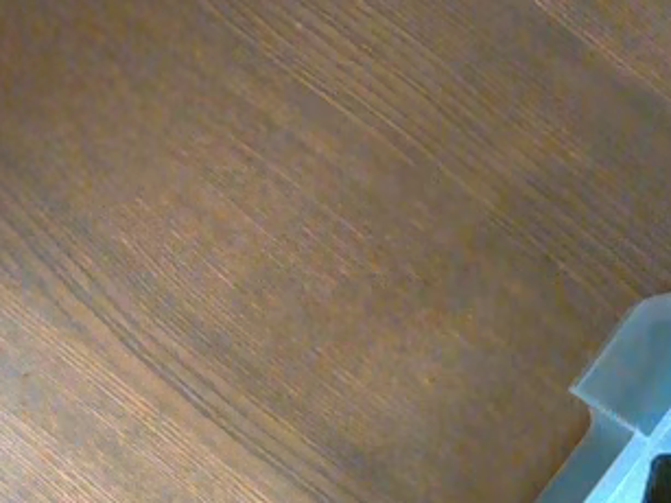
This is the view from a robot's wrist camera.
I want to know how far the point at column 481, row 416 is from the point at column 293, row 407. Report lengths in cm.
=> 9.3 cm
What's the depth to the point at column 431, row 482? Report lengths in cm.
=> 35.2 cm
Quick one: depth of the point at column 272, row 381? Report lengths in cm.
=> 35.2 cm
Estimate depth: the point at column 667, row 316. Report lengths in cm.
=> 34.8 cm
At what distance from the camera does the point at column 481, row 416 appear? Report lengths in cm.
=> 35.5 cm
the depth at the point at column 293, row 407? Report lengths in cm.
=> 35.2 cm
